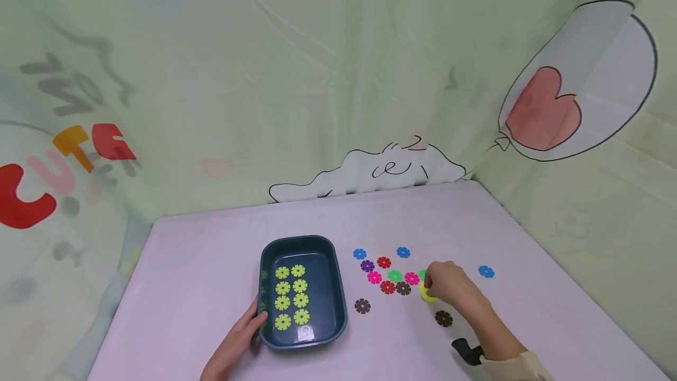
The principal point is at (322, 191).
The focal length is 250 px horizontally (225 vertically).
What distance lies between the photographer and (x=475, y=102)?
0.604 metres

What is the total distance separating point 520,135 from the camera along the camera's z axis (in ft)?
2.210

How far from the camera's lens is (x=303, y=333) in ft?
1.587

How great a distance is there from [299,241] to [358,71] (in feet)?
1.400

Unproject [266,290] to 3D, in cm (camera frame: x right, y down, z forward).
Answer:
(-12.0, 23.4, 54.0)

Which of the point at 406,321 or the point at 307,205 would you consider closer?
the point at 406,321

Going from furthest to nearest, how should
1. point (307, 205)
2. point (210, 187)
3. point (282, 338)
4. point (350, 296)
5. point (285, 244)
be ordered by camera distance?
1. point (307, 205)
2. point (210, 187)
3. point (285, 244)
4. point (350, 296)
5. point (282, 338)

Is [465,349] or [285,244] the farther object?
[285,244]

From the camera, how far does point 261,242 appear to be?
0.638 meters

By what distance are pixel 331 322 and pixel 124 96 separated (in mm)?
601

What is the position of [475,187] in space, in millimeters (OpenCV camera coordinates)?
(490, -15, 814)

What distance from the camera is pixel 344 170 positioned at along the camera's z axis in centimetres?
70.1

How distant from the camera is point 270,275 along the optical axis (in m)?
0.576

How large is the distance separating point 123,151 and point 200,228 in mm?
266

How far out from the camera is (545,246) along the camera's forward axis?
606mm

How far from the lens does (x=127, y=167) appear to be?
59.3 cm

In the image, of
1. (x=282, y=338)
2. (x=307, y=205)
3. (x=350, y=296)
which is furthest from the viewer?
(x=307, y=205)

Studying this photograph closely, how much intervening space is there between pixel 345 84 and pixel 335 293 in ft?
1.567

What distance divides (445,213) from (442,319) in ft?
1.057

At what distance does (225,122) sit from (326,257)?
15.69 inches

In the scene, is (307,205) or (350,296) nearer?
(350,296)

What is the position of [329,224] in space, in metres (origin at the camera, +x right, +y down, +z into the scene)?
(0.018, 0.100, 0.693)

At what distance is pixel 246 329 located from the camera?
435 millimetres
